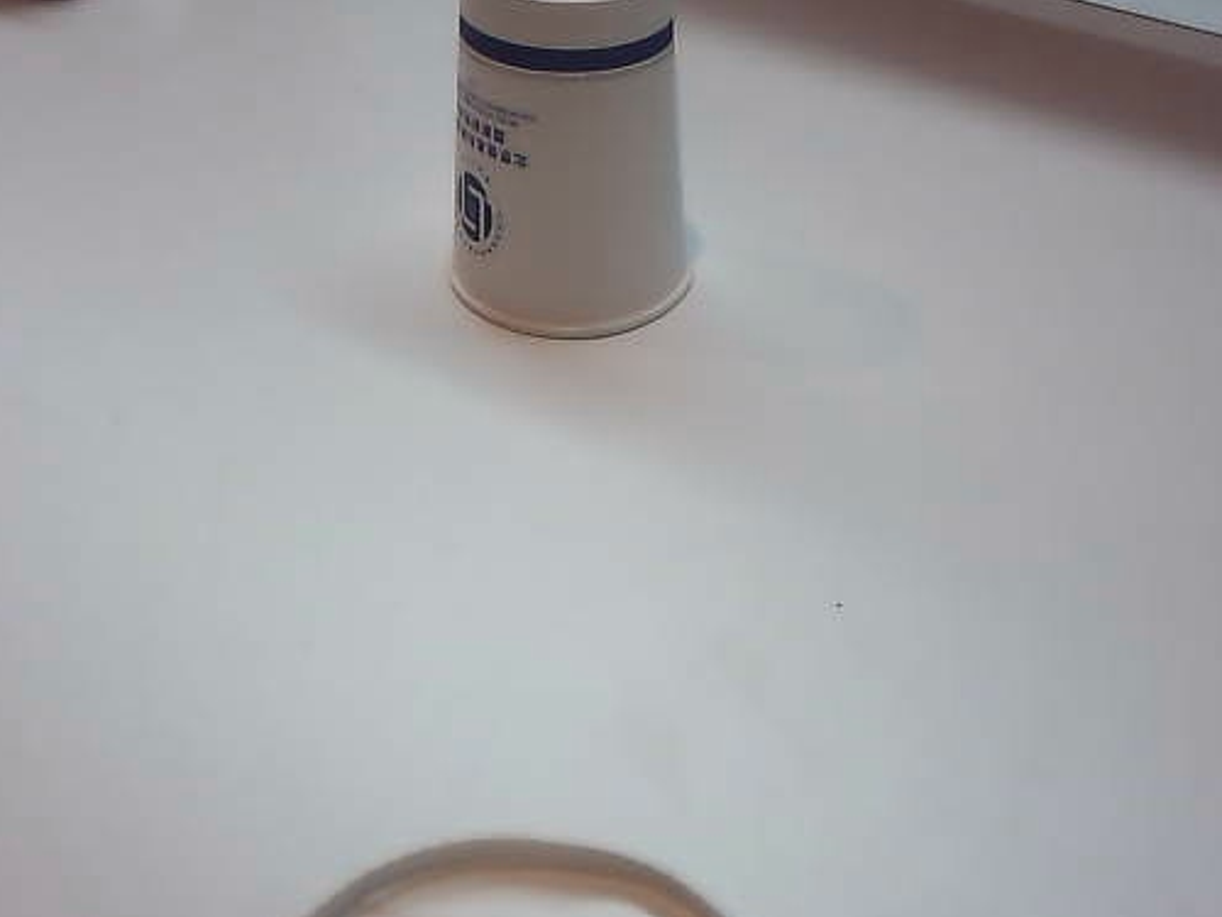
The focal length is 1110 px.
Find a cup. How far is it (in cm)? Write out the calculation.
Pixel: (568, 111)
Opposite edges: (455, 166), (678, 166)
Apparent size = 678 − 455 = 223 px
True size ≈ 6.2 cm
Depth = focal length × true size ÷ apparent size = 1110 × 6.2 ÷ 223 = 30.9 cm
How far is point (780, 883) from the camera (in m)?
0.204
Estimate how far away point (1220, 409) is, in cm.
30.6
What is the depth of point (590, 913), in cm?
10.2
